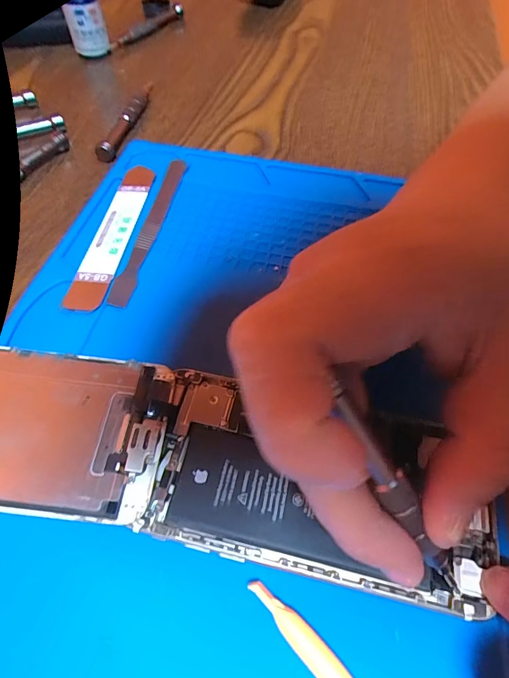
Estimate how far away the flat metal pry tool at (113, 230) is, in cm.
22.8
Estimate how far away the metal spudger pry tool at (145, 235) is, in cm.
23.3
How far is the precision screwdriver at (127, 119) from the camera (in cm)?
29.4
